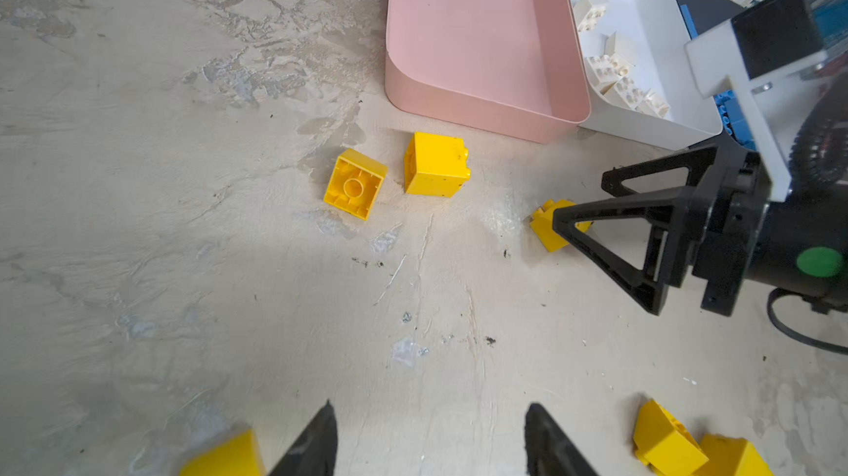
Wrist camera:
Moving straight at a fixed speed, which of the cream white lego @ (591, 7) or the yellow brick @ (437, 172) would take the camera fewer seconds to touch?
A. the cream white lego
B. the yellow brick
B
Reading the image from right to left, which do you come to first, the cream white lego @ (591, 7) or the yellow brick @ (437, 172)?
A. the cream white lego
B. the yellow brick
A
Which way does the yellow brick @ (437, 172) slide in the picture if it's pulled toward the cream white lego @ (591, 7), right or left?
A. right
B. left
A
